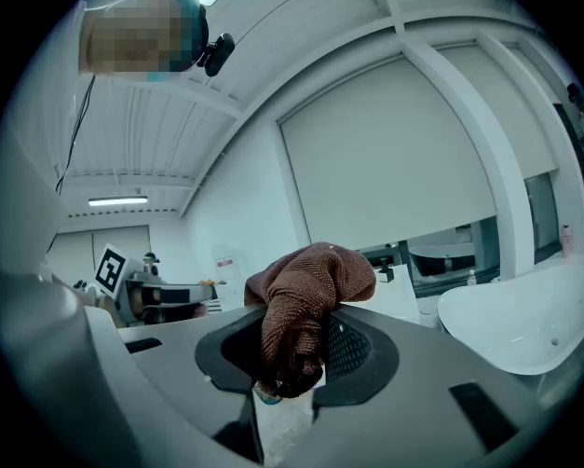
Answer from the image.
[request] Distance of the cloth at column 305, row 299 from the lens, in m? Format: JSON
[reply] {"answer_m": 0.079}
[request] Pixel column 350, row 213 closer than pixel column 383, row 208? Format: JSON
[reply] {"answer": false}
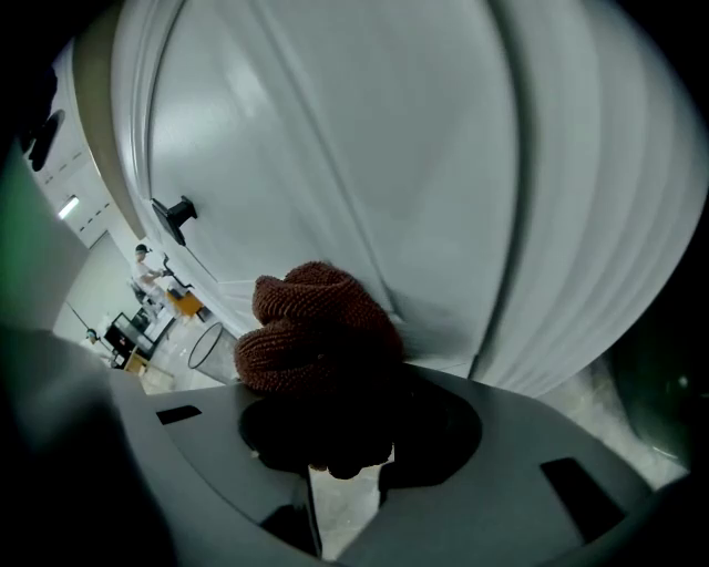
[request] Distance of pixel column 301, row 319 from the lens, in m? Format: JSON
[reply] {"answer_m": 0.071}
